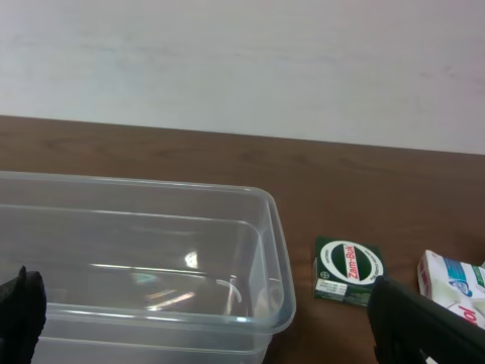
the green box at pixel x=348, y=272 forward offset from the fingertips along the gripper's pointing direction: 16.2 cm
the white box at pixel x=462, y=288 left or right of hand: right
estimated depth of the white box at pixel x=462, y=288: 27.2 cm
